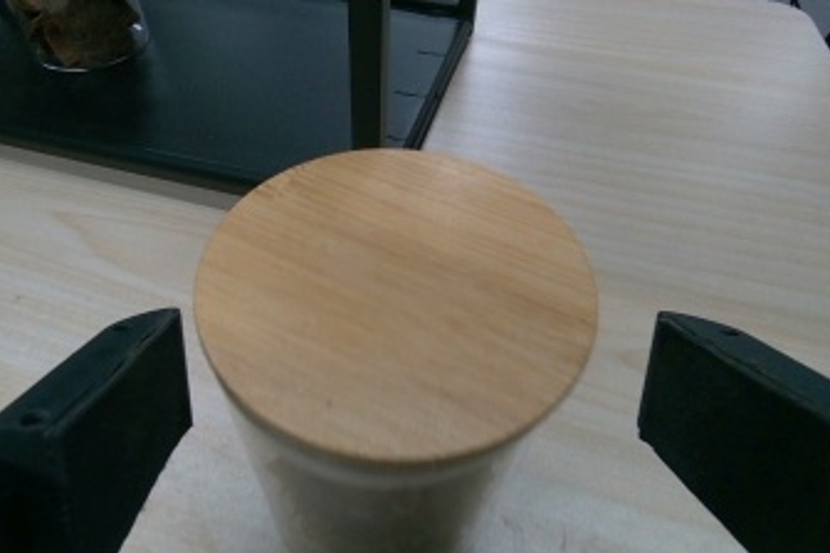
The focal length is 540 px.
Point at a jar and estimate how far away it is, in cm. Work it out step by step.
Location: (396, 307)
Opposite edges: (208, 246), (516, 446)
Size in pixels = √((516 − 208)² + (446 − 246)²) = 367 px
True size ≈ 6.0 cm
Depth = focal length × true size / size in pixels = 540 × 6.0 / 367 = 8.8 cm
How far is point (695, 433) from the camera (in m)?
0.08
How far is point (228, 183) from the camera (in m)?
0.23
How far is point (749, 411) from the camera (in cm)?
7.3
